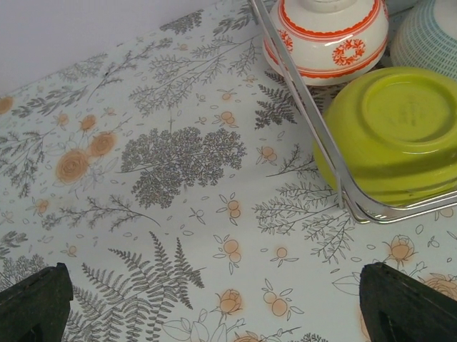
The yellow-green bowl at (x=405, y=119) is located 17.7 cm from the end effector's fingertips.
